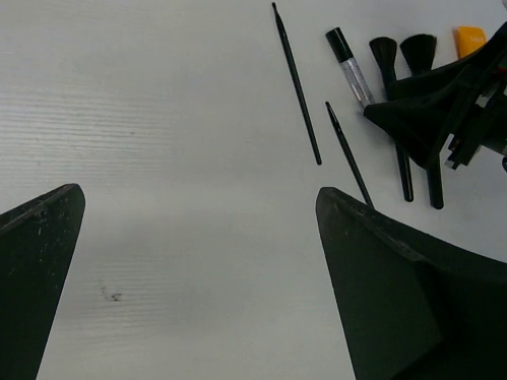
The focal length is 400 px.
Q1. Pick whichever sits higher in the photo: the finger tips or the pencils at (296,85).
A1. the pencils at (296,85)

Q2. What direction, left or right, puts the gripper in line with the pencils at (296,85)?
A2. right

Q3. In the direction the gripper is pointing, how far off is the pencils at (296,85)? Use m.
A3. 0.205

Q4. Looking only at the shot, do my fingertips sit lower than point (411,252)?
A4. no

